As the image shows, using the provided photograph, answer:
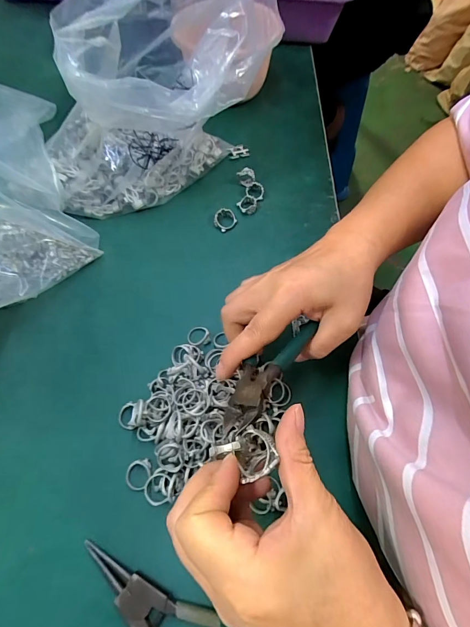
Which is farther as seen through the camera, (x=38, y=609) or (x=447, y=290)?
(x=38, y=609)

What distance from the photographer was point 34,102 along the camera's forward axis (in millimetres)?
463

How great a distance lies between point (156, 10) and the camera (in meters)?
0.394

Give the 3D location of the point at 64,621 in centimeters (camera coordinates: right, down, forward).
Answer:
(-12.0, 21.5, 24.9)

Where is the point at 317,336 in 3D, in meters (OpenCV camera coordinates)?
(0.061, 0.017, 0.252)

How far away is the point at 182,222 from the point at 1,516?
32.6cm

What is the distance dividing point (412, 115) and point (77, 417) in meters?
1.734

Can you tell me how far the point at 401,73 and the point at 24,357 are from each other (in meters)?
1.770

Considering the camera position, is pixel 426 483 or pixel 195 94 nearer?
pixel 426 483

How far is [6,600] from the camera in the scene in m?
0.255

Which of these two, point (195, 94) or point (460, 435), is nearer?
point (460, 435)

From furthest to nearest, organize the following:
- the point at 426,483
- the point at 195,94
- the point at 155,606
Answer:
1. the point at 195,94
2. the point at 155,606
3. the point at 426,483

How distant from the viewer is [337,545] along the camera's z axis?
0.524 ft

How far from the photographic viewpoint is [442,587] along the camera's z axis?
158mm

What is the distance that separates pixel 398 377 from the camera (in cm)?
23.9

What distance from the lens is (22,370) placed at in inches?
12.93

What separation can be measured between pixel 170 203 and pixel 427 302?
31.9 cm

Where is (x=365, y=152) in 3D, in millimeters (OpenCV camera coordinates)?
(522, -646, 1336)

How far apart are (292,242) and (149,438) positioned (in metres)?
0.264

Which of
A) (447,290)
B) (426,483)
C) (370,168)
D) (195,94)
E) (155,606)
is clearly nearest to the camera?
(426,483)

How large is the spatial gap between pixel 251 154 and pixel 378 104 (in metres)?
1.286

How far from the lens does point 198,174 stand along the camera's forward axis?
44.0cm

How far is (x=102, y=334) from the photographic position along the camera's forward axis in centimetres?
35.6
